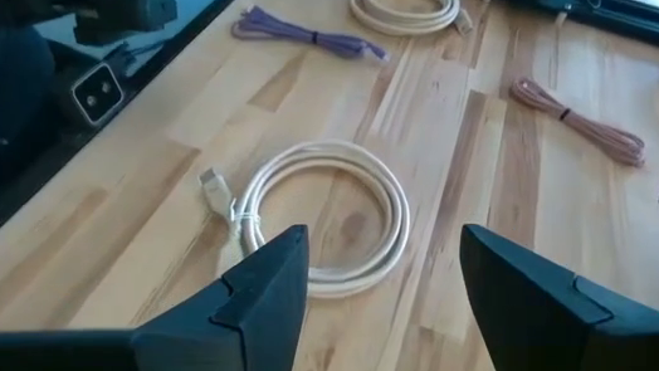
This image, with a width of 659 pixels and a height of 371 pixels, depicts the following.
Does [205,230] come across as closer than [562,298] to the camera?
No

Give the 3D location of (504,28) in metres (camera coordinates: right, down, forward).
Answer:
(0.242, -0.217, 0.540)

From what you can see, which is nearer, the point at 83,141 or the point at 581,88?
the point at 83,141

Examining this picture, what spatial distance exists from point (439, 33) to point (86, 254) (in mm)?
462

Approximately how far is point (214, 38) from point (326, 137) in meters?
0.198

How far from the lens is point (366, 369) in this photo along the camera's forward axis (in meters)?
0.290

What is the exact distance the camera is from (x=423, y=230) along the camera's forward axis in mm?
354

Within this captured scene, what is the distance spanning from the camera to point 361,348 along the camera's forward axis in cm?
29.7

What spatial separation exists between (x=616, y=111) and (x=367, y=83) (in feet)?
0.984

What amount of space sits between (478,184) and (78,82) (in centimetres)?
36.7

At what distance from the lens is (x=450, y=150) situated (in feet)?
1.340

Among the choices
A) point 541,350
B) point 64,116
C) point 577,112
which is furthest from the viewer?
point 577,112

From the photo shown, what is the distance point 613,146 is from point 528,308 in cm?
44.0

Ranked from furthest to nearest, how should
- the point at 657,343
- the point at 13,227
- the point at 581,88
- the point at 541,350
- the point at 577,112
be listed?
the point at 581,88 > the point at 577,112 > the point at 13,227 > the point at 541,350 > the point at 657,343

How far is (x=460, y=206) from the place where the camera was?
370 millimetres

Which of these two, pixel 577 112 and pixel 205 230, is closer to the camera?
pixel 205 230

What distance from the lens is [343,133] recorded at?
41.1cm

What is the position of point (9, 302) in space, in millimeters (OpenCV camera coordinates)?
(-227, 83, 303)

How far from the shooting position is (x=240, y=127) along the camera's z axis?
0.408 meters

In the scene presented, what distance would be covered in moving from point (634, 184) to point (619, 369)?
44.4 cm

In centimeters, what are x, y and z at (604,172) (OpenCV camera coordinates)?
(28.6, -1.3, 40.5)

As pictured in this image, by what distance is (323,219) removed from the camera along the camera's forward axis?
1.162 feet

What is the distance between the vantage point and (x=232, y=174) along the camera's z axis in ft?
1.233
